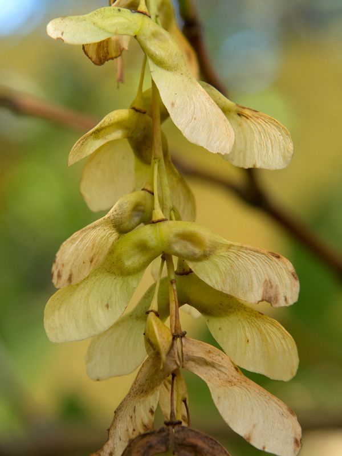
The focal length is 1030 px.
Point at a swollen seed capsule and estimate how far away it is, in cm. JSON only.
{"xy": [189, 240], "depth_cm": 22.0}
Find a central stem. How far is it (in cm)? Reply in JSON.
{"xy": [160, 153], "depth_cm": 23.0}
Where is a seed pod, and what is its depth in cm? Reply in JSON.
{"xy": [157, 337], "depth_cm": 21.1}
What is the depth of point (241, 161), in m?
0.232
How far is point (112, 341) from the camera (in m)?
0.238
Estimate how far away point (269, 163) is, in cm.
22.8
